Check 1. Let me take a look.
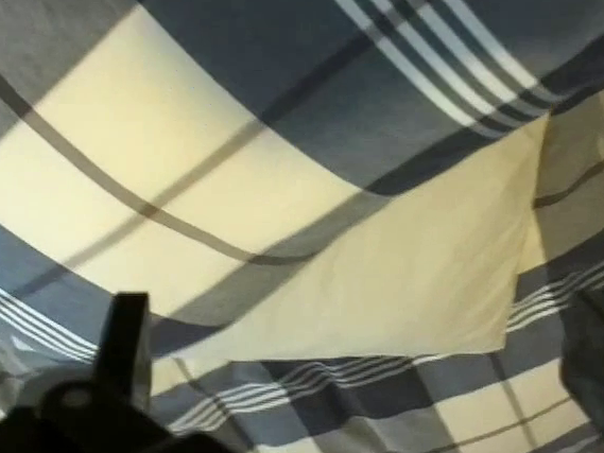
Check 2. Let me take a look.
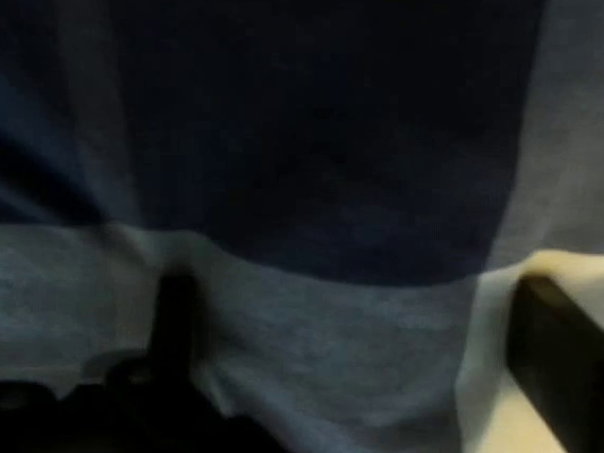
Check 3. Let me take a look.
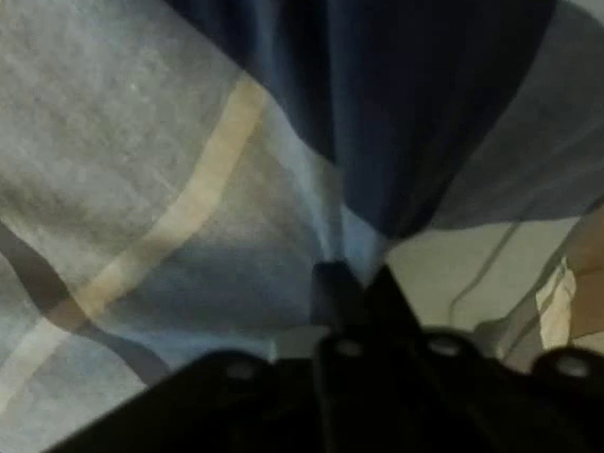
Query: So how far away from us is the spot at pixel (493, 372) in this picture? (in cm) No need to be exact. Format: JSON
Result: {"value_cm": 13}
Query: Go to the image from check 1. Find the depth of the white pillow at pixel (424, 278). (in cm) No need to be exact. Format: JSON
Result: {"value_cm": 69}
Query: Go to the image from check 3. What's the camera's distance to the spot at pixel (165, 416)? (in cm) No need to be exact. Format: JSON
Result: {"value_cm": 11}
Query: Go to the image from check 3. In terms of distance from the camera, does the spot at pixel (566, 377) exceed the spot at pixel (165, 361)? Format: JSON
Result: {"value": false}
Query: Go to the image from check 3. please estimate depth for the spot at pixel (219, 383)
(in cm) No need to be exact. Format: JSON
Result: {"value_cm": 12}
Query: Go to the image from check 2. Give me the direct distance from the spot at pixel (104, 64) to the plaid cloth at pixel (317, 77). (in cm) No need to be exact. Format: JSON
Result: {"value_cm": 4}
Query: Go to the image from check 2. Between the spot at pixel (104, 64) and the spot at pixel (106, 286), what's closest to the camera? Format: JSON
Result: {"value": "spot at pixel (104, 64)"}
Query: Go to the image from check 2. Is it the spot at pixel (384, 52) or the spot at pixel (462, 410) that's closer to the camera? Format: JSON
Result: {"value": "spot at pixel (384, 52)"}
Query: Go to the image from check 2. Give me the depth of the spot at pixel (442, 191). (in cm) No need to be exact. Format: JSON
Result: {"value_cm": 14}
